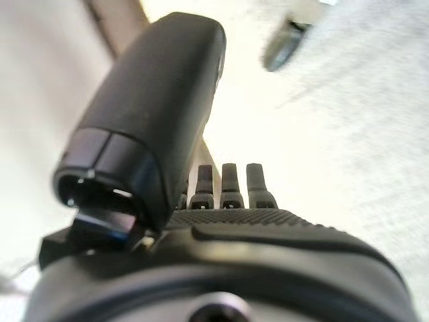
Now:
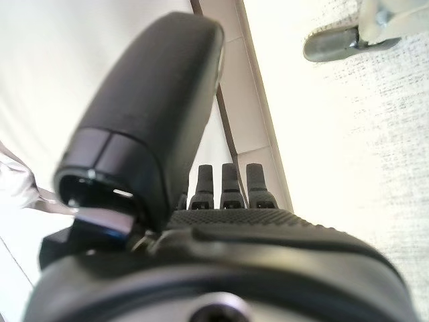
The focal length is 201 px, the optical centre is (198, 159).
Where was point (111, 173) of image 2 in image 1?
on the gripper
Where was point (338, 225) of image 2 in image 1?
hidden
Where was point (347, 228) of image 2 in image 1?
hidden
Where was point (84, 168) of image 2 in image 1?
on the gripper
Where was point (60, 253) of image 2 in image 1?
on the gripper
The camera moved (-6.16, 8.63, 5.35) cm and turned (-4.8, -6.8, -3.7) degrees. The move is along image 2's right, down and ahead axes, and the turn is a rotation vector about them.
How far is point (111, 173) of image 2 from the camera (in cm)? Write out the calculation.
Match in image 1: it moves with the camera, so can't triangulate
Estimated depth ≈ 4.9 cm
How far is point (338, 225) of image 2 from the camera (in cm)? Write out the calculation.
Match in image 1: hidden, so can't triangulate
Estimated depth ≈ 72.0 cm
